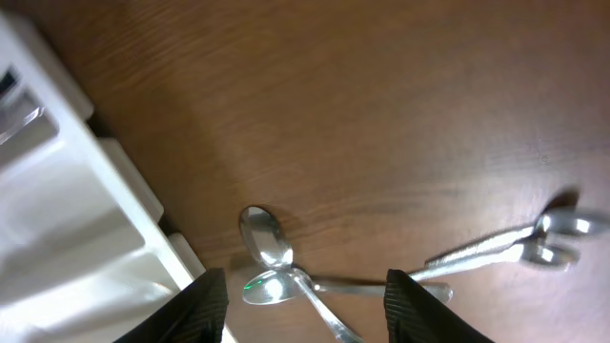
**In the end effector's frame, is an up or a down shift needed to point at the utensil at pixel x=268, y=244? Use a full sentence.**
For pointing at the utensil at pixel x=268, y=244, the required vertical shift in gripper coordinates is down.

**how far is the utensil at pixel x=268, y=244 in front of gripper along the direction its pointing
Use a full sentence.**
The gripper's remaining advance to be level with the utensil at pixel x=268, y=244 is 15.9 cm.

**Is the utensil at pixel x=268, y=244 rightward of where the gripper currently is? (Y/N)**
N

